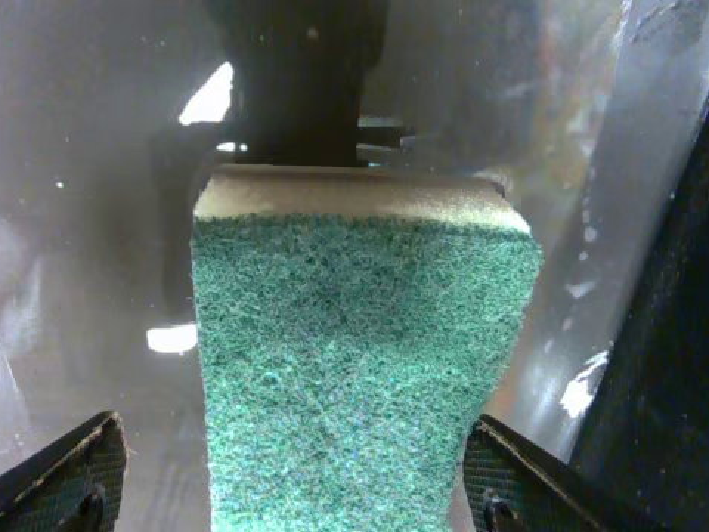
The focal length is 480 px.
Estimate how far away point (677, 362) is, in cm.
9.9
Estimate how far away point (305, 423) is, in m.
0.090
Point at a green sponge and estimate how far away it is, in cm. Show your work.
Position in the image: (364, 268)
Opposite edges: (201, 348), (508, 353)
Size in the image = sqrt((508 - 201)^2 + (353 - 348)^2) = 307 px
Physical size ≈ 5.2 cm
Depth = focal length * physical size / size in the image = 480 * 5.2 / 307 = 8.1 cm
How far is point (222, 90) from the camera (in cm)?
9.1
